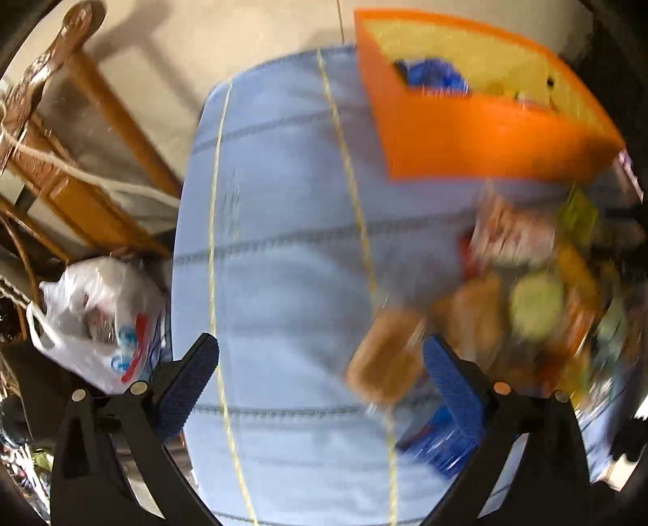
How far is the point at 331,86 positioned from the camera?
27.1 centimetres

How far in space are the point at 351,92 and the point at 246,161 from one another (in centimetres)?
16.3

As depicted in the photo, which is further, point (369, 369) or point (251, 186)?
point (251, 186)

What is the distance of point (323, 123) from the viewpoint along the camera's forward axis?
25.7cm

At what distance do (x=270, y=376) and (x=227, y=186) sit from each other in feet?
0.67

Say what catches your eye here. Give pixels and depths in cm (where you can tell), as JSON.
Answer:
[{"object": "light blue cloth-covered table", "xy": [284, 243], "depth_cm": 23.1}, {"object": "wooden chair", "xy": [120, 121]}, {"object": "orange box", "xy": [478, 134], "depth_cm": 14.2}, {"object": "blue packet", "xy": [433, 77], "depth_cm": 21.5}, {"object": "white plastic bag", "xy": [101, 324]}, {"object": "brown packet", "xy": [385, 356], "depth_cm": 16.7}]

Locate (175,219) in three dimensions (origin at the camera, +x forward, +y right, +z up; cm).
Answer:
(78.6, -53.4, 17.3)

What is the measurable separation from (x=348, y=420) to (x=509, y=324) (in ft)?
0.53

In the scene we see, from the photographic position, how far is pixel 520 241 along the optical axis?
15.7 centimetres

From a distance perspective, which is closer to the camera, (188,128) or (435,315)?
(435,315)

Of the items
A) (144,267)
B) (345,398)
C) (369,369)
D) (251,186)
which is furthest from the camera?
(144,267)

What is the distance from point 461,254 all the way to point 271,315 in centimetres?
18.2

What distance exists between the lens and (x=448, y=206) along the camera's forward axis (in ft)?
0.70

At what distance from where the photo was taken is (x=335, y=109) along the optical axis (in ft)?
0.85

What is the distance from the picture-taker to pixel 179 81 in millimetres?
287

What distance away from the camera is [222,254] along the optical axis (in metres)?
0.24

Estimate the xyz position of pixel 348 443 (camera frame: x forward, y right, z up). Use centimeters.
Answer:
(18.3, 2.5, -16.1)

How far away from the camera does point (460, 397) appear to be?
68mm
